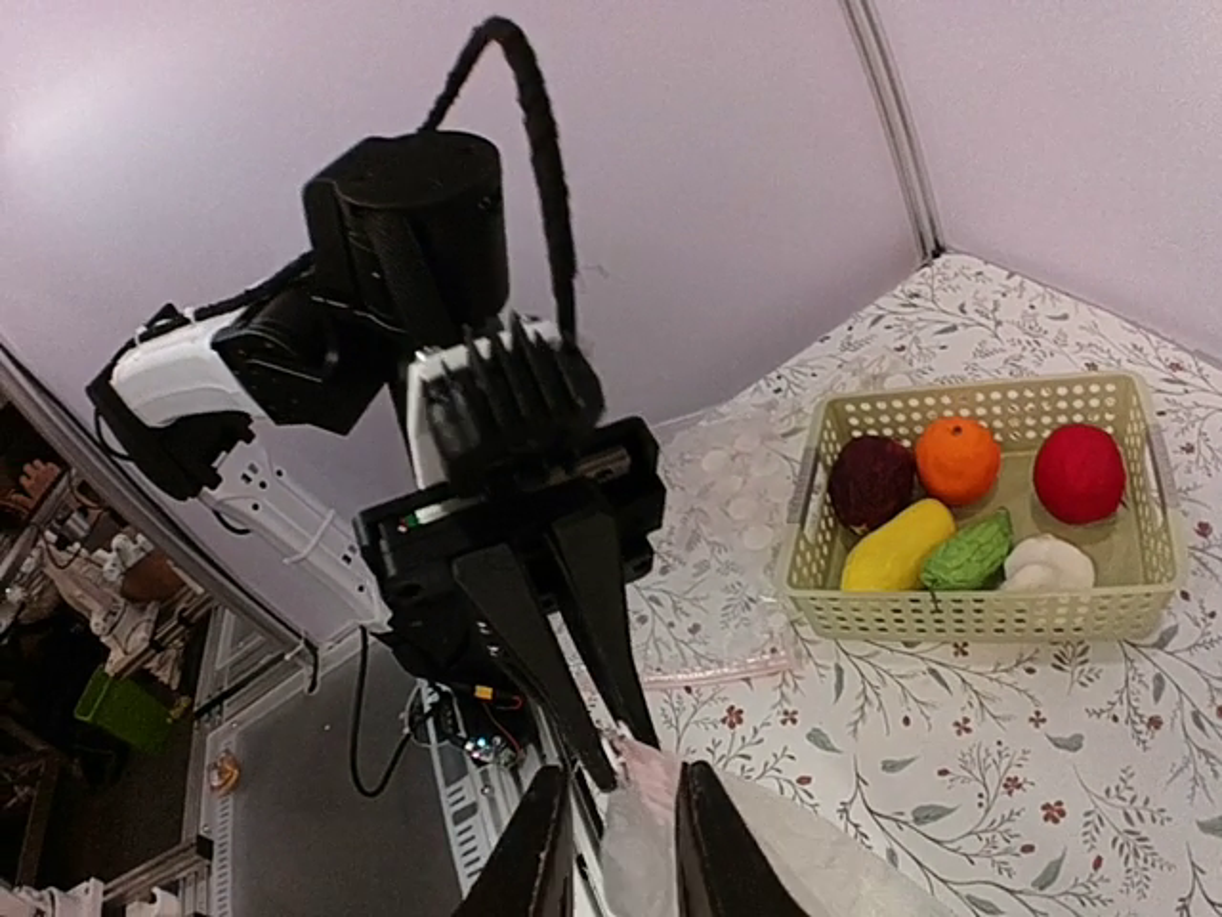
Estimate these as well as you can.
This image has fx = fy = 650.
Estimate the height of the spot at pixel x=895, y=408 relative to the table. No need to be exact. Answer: 7 cm
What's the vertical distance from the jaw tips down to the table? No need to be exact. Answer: 37 cm
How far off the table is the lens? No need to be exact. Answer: 46 cm
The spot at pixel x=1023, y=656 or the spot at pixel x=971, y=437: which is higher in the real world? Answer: The spot at pixel x=971, y=437
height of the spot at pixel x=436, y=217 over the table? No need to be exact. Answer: 43 cm
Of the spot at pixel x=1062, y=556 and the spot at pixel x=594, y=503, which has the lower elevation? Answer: The spot at pixel x=1062, y=556
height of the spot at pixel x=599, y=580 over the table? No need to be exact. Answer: 33 cm
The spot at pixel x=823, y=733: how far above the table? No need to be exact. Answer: 0 cm
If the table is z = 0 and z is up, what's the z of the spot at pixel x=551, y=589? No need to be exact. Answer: 32 cm
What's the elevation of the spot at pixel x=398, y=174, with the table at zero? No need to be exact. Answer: 44 cm
